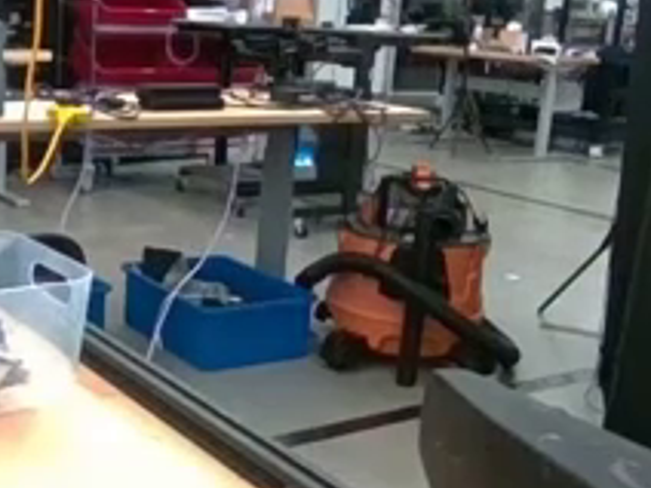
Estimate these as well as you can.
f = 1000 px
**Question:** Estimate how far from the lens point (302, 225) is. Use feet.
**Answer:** 12.9ft.

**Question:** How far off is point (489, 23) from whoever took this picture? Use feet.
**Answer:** 18.4ft.

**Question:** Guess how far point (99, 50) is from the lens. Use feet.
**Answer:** 11.7ft.

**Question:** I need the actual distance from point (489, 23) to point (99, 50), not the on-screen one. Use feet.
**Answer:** 8.7ft.

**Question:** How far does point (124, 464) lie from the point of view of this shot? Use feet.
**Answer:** 1.8ft.

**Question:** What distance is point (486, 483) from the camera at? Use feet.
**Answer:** 0.3ft.

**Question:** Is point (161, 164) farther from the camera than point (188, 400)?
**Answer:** Yes.

